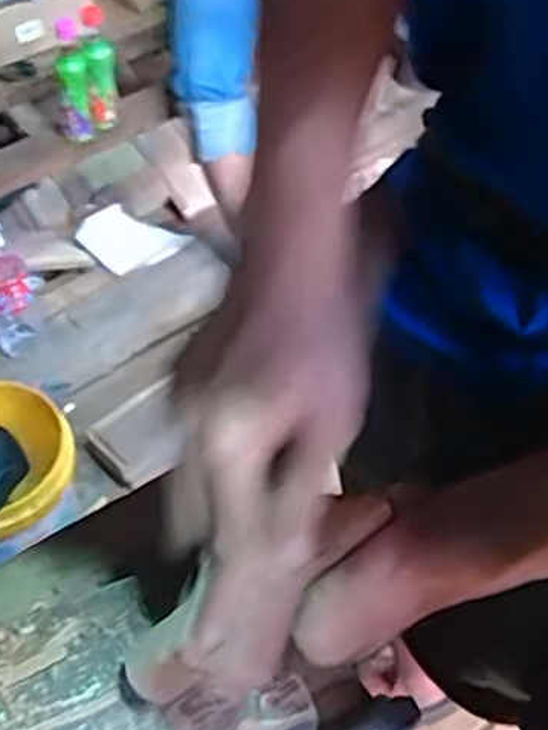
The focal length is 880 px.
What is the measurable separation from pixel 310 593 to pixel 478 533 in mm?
74

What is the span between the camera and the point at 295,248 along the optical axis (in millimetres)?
367

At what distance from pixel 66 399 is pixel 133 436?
17.4 cm

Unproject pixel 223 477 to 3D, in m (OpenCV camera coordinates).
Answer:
(-0.021, 0.045, 0.350)

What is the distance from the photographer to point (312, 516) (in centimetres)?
36.0

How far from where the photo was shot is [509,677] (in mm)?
561

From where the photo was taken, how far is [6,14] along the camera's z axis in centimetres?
148.7

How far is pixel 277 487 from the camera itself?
1.167 ft

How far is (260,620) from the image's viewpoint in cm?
35.7

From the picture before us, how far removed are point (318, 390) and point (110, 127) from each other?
126.2cm

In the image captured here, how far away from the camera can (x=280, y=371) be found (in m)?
0.356

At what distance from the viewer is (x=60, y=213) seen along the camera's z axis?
6.186ft

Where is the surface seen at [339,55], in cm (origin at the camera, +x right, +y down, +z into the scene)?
(2.6, -12.6, 36.4)

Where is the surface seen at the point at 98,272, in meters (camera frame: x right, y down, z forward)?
(-0.357, -0.186, 1.752)

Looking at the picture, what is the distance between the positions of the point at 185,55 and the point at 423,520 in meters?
1.247

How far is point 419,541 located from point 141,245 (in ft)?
4.861

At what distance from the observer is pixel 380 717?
451mm
